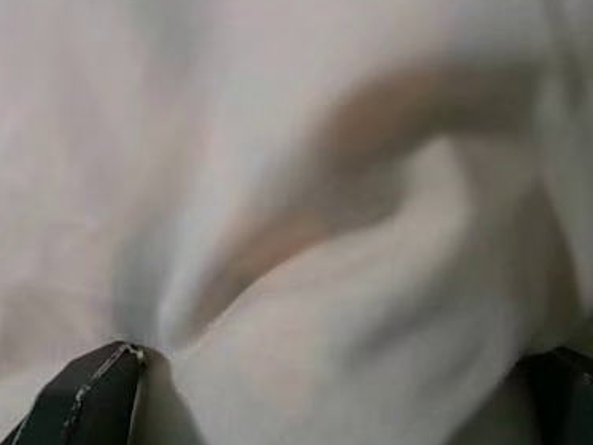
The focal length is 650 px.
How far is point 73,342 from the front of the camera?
107mm

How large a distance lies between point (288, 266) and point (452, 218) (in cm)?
2.2

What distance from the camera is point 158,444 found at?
3.77 inches

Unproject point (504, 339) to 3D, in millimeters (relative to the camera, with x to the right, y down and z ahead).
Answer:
(28, 16, 86)

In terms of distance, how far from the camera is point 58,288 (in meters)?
0.106

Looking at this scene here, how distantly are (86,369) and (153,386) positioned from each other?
0.012 metres

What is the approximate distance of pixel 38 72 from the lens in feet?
0.344

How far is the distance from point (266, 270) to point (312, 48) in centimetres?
2.9

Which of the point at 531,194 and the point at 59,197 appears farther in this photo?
the point at 59,197

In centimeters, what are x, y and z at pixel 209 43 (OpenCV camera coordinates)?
(-1.1, -2.3, 8.5)

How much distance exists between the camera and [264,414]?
9.0 cm

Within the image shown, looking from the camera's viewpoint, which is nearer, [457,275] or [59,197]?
[457,275]

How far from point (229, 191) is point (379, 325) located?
26 millimetres

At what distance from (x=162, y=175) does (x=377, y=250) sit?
0.031 meters

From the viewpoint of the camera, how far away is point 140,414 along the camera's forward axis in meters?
0.099

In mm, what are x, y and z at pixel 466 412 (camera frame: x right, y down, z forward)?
(23, 25, 84)

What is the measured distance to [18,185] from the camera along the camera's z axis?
11.1 centimetres

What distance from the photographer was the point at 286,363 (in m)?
0.089

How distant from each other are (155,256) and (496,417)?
0.171 ft

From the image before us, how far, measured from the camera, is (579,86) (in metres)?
0.075

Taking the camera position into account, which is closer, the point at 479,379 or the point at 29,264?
the point at 479,379
